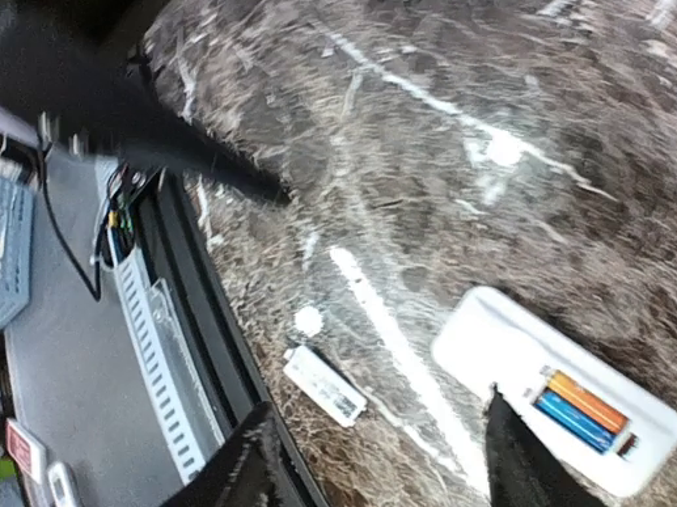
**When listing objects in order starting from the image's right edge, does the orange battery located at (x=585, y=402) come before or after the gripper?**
Before.

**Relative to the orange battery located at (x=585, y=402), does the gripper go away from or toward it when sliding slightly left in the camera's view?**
Away from.

